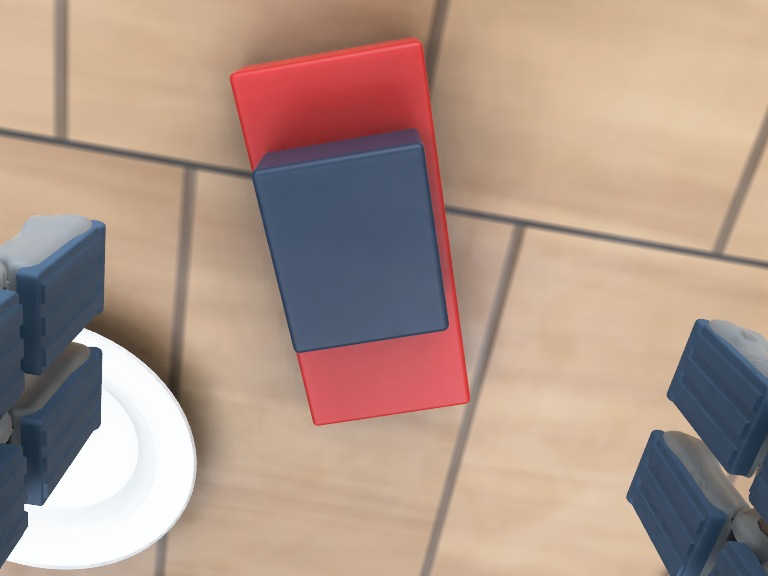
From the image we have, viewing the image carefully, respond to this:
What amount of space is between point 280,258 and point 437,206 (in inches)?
2.20

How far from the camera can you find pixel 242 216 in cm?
25.1

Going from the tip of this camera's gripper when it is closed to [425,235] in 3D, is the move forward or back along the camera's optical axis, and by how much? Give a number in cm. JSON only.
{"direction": "forward", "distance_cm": 5.6}

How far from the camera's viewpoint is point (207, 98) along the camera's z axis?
0.234 metres

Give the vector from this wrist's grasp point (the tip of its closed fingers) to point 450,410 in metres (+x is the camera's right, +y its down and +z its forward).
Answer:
(0.026, 0.033, 0.136)

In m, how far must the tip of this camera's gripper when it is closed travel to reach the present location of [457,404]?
0.115

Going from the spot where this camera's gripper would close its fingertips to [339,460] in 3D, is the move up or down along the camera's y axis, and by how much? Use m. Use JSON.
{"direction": "down", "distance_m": 0.055}

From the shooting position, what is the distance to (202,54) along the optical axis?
22.9cm

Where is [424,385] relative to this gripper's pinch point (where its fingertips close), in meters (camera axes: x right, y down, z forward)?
(0.013, 0.018, 0.106)

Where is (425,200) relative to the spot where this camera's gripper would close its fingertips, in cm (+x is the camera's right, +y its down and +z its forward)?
(1.1, -4.3, 5.1)

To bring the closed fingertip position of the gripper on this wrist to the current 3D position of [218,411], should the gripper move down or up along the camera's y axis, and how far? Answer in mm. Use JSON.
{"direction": "down", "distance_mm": 33}

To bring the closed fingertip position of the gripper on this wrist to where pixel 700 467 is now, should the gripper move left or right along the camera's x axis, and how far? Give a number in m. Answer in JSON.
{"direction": "right", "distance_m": 0.064}

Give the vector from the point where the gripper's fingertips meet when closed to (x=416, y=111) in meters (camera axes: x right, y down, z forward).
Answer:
(0.009, -0.073, 0.067)

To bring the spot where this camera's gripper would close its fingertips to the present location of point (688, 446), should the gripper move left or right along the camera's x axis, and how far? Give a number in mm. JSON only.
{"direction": "right", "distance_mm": 64}

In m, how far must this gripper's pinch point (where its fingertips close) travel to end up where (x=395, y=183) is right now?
0.069

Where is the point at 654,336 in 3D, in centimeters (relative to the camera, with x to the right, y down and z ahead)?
(10.7, 1.9, 27.3)

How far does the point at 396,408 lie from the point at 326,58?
0.414 ft

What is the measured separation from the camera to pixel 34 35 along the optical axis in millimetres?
226

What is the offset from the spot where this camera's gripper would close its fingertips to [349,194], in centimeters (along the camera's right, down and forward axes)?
(-1.1, -4.5, 5.0)

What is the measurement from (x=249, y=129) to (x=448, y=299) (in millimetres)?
87
